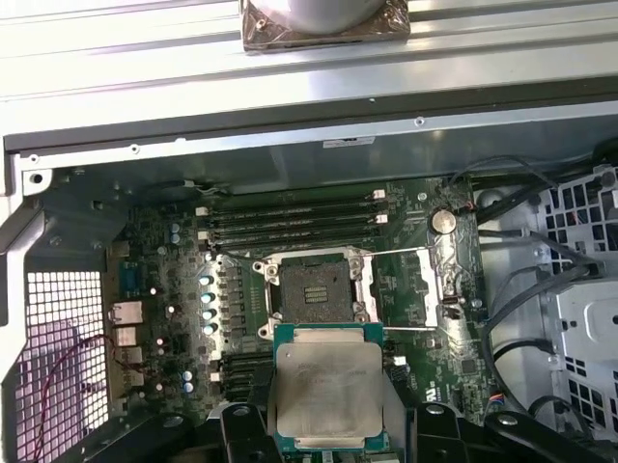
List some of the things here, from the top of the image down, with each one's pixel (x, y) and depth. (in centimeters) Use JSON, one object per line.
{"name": "black cable", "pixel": [606, 150], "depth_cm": 27.6}
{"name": "black cable", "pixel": [575, 170], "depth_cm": 31.0}
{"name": "black cable", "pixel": [576, 258], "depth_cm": 29.0}
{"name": "green computer motherboard", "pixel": [210, 272], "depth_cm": 32.7}
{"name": "black cable", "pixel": [492, 309], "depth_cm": 32.0}
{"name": "black cable", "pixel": [543, 344], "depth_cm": 32.1}
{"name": "black cable", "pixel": [540, 402], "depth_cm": 30.2}
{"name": "red wire", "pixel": [39, 446], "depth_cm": 21.5}

